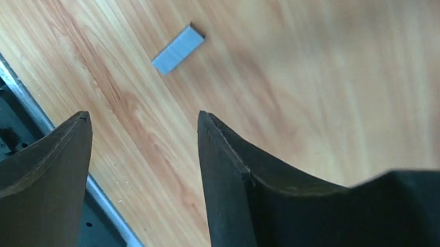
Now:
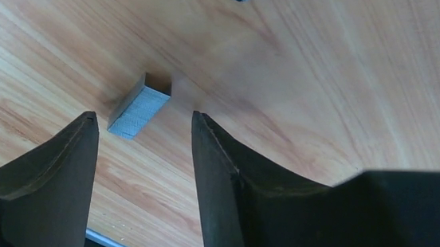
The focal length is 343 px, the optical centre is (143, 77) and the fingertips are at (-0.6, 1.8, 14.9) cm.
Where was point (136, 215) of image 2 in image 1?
[141, 171]
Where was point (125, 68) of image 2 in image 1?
[178, 16]
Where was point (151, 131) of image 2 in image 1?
[178, 75]
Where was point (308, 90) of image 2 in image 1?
[297, 60]
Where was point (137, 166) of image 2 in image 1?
[159, 112]
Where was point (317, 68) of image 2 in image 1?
[305, 40]
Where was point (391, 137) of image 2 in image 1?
[353, 120]
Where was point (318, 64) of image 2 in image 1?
[306, 37]
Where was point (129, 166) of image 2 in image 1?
[152, 111]
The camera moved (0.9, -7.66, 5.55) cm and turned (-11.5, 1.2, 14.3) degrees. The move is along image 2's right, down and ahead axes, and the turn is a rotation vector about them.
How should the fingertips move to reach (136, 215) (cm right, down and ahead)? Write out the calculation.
Match in image 1: (141, 171)
Lens distortion: small
Corrected for the turn = (141, 171) rotated by (11.5, -1.2, -14.3) degrees = (148, 99)
Parallax in y = 99 - 215 = -116 px
Pixels from centre = 99 - 77 = 22 px
Depth = (focal length * move down - pixels from centre * move ahead) / parallax = (343 * (-7.66) - 22 * 5.55) / (-116) = (-2627.38 - 122.1) / (-116) = -2749.48 / (-116) = 23.7 cm
Right of the camera = (x - centre x) * depth / focal length = (136 - 143) * 23.7 / 343 = -0.5 cm
Down from the camera = (y - centre y) * depth / focal length = (215 - 77) * 23.7 / 343 = 9.5 cm
From the fingertips = (right, down, depth) - fingertips = (-0.5, 9.5, 23.7) - (-0.6, 1.8, 14.9) = (0.1, 7.7, 8.8) cm
Between the fingers? no
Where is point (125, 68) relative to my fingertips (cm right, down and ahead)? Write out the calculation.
Match in image 1: (178, 16)
Lens distortion: small
Corrected for the turn = (178, 16) rotated by (11.5, -1.2, -14.3) degrees = (147, -64)
Parallax in y = -64 - 68 = -132 px
Pixels from centre = -64 - 77 = -141 px
Depth = (focal length * move down - pixels from centre * move ahead) / parallax = (343 * (-7.66) - (-141) * 5.55) / (-132) = (-2627.38 - (-782.55)) / (-132) = -1844.83 / (-132) = 14.0 cm
Right of the camera = (x - centre x) * depth / focal length = (125 - 143) * 14.0 / 343 = -0.7 cm
Down from the camera = (y - centre y) * depth / focal length = (68 - 77) * 14.0 / 343 = -0.4 cm
From the fingertips = (right, down, depth) - fingertips = (-0.7, -0.4, 14.0) - (-0.6, 1.8, 14.9) = (-0.1, -2.2, -0.9) cm
Between the fingers? no
